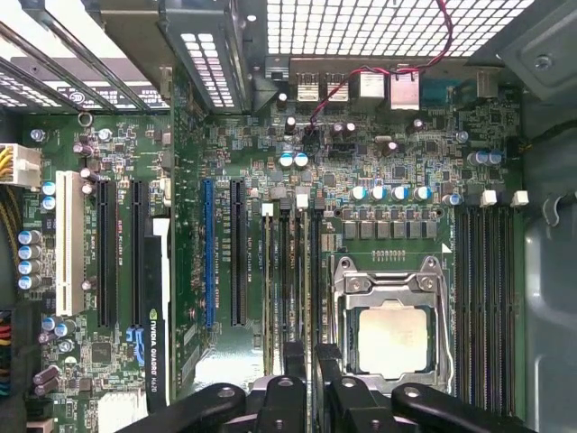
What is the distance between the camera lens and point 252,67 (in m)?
0.20

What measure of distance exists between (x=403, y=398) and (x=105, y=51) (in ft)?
0.56

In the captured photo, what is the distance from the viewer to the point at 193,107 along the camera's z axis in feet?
0.61

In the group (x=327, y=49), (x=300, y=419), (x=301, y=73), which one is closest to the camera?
(x=300, y=419)

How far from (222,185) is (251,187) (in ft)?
0.06

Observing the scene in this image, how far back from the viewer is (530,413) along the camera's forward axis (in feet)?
0.74

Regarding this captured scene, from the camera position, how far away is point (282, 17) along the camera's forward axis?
15.6cm

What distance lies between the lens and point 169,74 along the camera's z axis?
159 millimetres

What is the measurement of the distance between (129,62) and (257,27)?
0.06 metres

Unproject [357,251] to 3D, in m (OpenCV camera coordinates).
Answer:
(0.045, 0.019, 0.228)

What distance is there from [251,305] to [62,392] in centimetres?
13.0

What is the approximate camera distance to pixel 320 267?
8.89 inches

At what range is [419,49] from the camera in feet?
0.61

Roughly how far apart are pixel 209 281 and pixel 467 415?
0.16 m

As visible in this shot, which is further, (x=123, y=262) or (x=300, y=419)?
(x=123, y=262)

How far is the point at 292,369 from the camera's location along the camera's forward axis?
0.13 m

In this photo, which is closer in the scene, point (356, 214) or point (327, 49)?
point (327, 49)

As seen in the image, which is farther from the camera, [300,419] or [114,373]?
[114,373]

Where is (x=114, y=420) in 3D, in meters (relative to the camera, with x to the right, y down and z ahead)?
(-0.103, 0.119, 0.212)

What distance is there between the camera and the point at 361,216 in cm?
22.9

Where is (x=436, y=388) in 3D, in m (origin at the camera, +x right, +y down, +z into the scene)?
(0.095, 0.105, 0.224)

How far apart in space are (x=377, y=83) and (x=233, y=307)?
15.6 cm

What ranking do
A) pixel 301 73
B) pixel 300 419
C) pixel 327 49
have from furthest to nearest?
1. pixel 301 73
2. pixel 327 49
3. pixel 300 419
